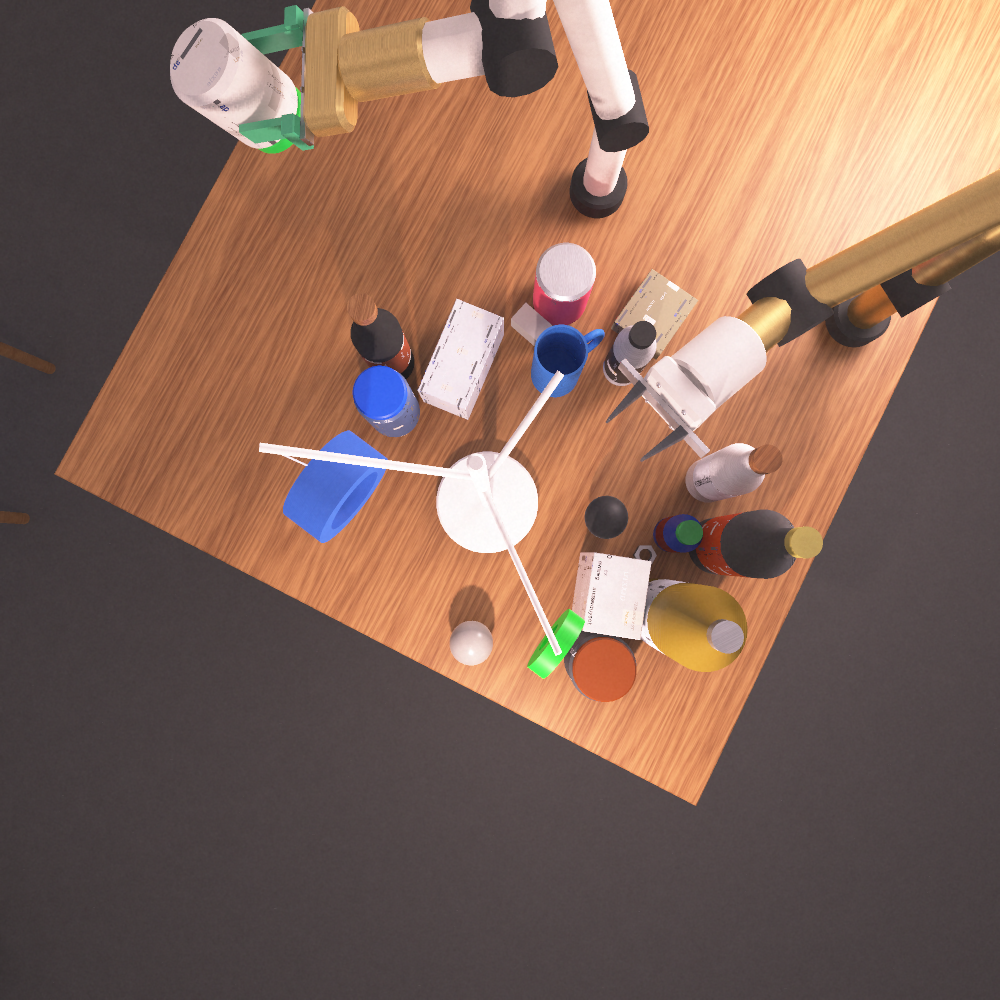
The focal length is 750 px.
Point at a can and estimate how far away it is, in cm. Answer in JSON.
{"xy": [563, 283], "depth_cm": 92.0}
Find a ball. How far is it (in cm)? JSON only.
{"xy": [606, 517], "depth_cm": 95.3}
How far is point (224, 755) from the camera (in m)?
1.812
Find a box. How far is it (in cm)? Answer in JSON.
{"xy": [611, 594], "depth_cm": 84.9}
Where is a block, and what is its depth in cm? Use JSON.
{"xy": [529, 323], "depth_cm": 99.6}
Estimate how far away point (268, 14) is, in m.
1.948
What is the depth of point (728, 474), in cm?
85.2
